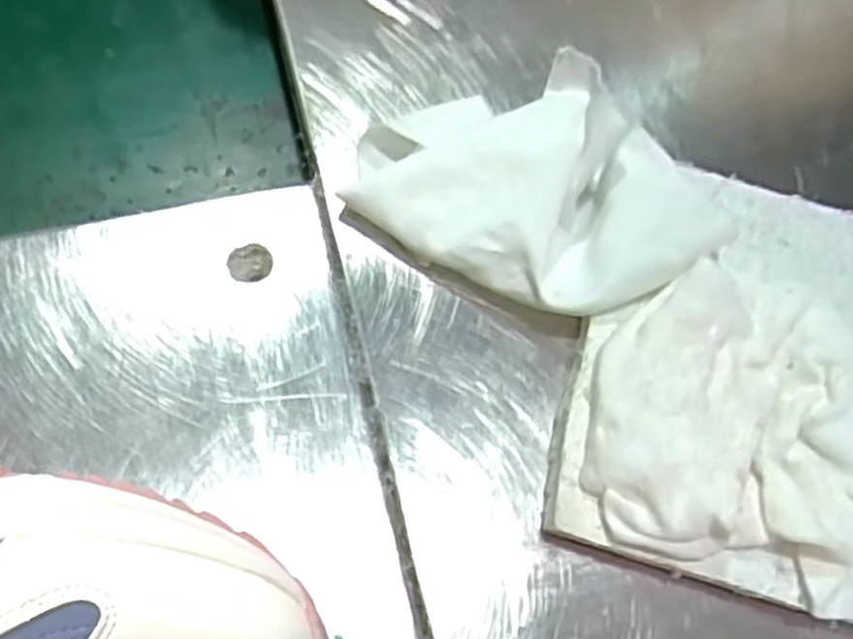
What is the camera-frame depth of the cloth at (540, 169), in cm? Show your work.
Opposite edges: (338, 194), (734, 233)
Real size parallel to the image plane ≈ 15.4 cm
Size in the image = sqrt((734 - 338)^2 + (233 - 194)^2) = 398 px
Focal length ≈ 770 px
Distance from the camera = focal length * real size / size in the image = 770 * 15.4 / 398 = 29.8 cm
